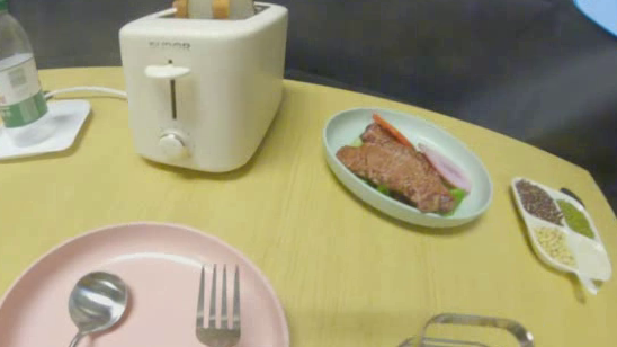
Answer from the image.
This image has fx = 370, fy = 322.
how far away is the spot at 429,309 from the camera in this shot
(in cm)
27.5 cm
Is it the case that the spot at 231,62 is closer to the camera than the spot at 171,156?
yes
How far does the spot at 171,194 sit from the spot at 492,141 (cm)?
50.4 cm
Where along the depth axis is the spot at 492,141, counting from the camera (cm)?
56.4 cm
distance from camera to the spot at 171,194 (cm)?
33.5 cm
Need depth of the spot at 463,77 from the camera. (in cm)
60.8 cm
What's the camera's distance to the spot at 112,16 (cm)?
58.7 cm
How far is the spot at 231,62 from the spot at 429,309 (cm)?
27.7 cm
